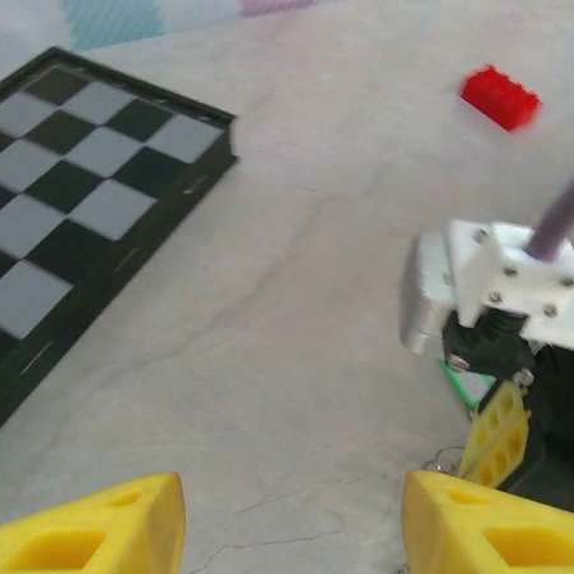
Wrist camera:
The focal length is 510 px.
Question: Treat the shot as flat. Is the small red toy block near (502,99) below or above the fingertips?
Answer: Above

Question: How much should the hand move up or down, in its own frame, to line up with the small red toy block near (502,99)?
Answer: Up 0.046 metres

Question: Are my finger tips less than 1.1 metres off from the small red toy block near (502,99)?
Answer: Yes

